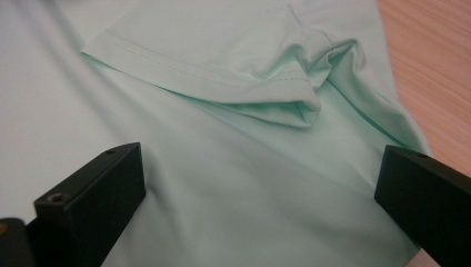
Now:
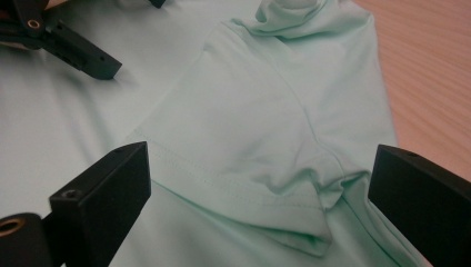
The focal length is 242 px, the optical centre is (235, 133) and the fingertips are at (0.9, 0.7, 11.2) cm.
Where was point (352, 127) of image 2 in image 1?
[340, 17]
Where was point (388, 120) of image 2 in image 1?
[376, 9]
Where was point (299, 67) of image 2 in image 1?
out of view
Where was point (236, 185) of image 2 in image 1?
[219, 74]
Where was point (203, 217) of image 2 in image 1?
[186, 103]
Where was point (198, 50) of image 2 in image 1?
out of view
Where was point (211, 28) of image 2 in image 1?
out of view
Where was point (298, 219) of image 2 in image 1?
[284, 90]
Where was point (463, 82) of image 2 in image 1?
out of view
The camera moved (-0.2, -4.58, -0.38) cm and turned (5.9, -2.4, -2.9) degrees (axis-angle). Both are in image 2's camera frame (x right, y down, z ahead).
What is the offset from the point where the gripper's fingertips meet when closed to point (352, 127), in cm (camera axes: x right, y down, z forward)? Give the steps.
In image 1: (340, 17)
Lens distortion: small
Without the rotation = (340, 17) rotated by (-5.9, 2.4, 2.9) degrees = (353, 50)
Shift in y = 50 - 127 = -77 px
Pixels from centre = 50 - 133 = -83 px
Depth = (focal length · move down - pixels from centre · move ahead) / shift = (242 · (-4.58) - (-83) · (-0.38)) / (-77) = (-1108.36 - 31.54) / (-77) = -1139.9 / (-77) = 14.8 cm
Right of the camera = (x - centre x) · depth / focal length = (352 - 235) · 14.8 / 242 = 7.2 cm
Down from the camera = (y - centre y) · depth / focal length = (127 - 133) · 14.8 / 242 = -0.4 cm
From the fingertips = (right, down, depth) - fingertips = (7.2, -0.4, 14.8) - (0.9, 0.7, 11.2) = (6.3, -1.1, 3.6) cm
Between the fingers? no
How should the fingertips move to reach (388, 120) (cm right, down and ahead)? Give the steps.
In image 1: (376, 9)
Lens distortion: small
Without the rotation = (376, 9) rotated by (-5.9, 2.4, 2.9) degrees = (389, 44)
Shift in y = 44 - 120 = -76 px
Pixels from centre = 44 - 133 = -89 px
Depth = (focal length · move down - pixels from centre · move ahead) / shift = (242 · (-4.58) - (-89) · (-0.38)) / (-76) = (-1108.36 - 33.82) / (-76) = -1142.18 / (-76) = 15.0 cm
Right of the camera = (x - centre x) · depth / focal length = (388 - 235) · 15.0 / 242 = 9.5 cm
Down from the camera = (y - centre y) · depth / focal length = (120 - 133) · 15.0 / 242 = -0.8 cm
From the fingertips = (right, down, depth) - fingertips = (9.5, -0.8, 15.0) - (0.9, 0.7, 11.2) = (8.6, -1.5, 3.8) cm
Between the fingers? no
